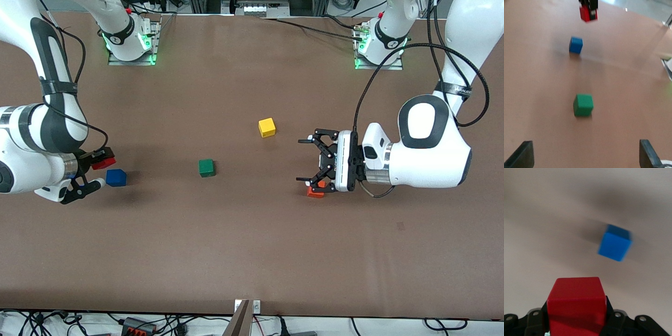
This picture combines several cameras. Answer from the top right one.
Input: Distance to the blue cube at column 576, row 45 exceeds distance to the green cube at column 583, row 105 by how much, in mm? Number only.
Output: 224
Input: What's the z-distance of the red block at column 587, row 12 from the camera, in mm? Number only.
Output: 640
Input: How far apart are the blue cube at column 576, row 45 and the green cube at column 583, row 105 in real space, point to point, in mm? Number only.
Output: 323
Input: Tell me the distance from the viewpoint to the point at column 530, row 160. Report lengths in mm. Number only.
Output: 150
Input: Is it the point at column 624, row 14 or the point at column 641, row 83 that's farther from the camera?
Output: point at column 624, row 14
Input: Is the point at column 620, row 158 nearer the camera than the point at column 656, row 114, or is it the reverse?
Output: point at column 620, row 158
